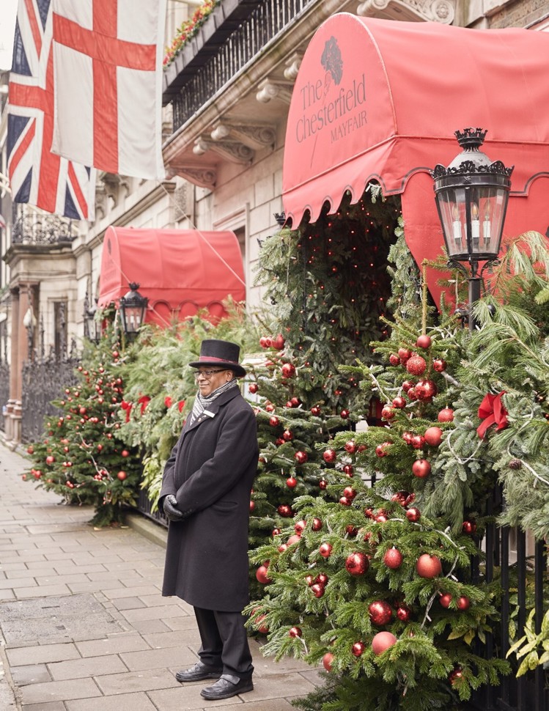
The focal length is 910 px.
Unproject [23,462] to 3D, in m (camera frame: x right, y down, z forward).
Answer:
(-5.66, 2.41, 20.48)

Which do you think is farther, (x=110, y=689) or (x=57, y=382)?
(x=57, y=382)

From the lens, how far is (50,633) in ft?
20.1

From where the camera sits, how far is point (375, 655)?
363 centimetres

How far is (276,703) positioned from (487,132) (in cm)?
332

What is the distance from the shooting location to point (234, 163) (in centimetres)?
1467

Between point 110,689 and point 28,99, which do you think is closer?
point 110,689

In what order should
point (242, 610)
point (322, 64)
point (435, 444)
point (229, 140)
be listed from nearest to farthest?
1. point (435, 444)
2. point (242, 610)
3. point (322, 64)
4. point (229, 140)

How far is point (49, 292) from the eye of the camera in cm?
3100

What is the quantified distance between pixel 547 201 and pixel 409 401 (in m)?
1.61

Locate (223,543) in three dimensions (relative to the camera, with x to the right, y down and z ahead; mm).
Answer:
(-276, 1012, 4883)

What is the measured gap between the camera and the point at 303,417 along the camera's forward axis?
21.7 ft

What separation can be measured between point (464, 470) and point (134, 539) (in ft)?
21.4

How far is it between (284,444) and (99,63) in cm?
559

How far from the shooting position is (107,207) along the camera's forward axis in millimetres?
25391

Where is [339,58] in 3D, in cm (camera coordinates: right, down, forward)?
(41, -187, 570)

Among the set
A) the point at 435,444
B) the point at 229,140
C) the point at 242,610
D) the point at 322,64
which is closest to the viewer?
the point at 435,444

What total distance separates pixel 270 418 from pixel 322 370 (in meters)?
0.59

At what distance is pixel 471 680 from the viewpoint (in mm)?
3803

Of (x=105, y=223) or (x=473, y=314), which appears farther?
(x=105, y=223)

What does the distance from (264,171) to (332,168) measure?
7.92 metres

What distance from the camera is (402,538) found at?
3797 millimetres

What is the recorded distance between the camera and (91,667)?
213 inches
